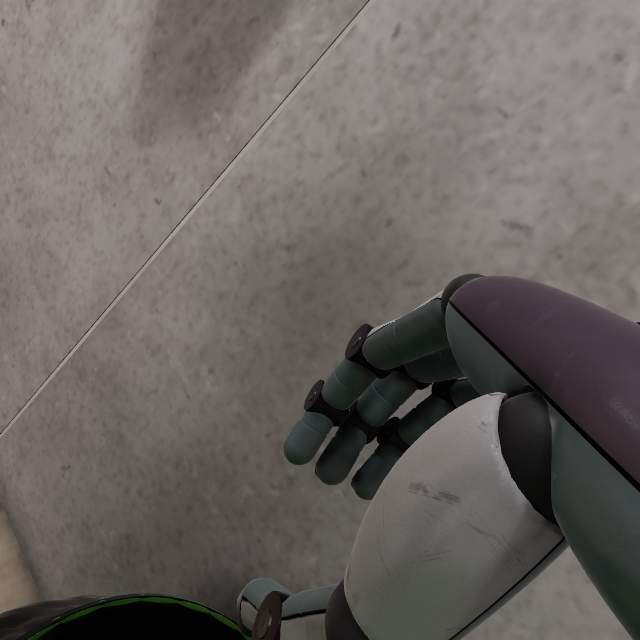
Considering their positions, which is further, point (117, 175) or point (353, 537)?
point (117, 175)

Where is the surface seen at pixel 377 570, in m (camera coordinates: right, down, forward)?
(0.011, 0.046, 0.088)

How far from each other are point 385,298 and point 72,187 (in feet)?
1.101

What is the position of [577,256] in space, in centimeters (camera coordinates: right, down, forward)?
(14.3, -3.5, 26.5)

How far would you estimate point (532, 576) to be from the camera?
0.262 feet

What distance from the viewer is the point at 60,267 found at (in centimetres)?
46.9

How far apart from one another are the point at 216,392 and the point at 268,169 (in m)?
0.179

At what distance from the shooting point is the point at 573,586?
0.269 meters

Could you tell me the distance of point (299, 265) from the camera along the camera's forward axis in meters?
0.346

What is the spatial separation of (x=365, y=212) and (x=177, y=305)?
18.0cm

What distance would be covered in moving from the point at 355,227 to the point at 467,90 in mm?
107

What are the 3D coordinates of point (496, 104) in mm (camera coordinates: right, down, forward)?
(105, -128, 283)

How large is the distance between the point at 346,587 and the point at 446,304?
7.4 centimetres

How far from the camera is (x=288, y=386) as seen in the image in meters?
0.352

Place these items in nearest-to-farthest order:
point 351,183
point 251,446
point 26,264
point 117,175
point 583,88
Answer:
1. point 583,88
2. point 351,183
3. point 251,446
4. point 117,175
5. point 26,264

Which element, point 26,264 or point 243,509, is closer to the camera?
point 243,509

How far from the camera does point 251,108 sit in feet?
1.190

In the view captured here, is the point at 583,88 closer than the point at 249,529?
Yes

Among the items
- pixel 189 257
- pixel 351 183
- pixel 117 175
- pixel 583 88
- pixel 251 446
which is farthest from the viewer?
pixel 117 175

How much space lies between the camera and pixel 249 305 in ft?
1.203

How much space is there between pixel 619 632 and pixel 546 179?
0.827 feet

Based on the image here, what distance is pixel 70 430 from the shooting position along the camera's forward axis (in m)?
0.467

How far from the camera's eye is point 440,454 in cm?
8.3
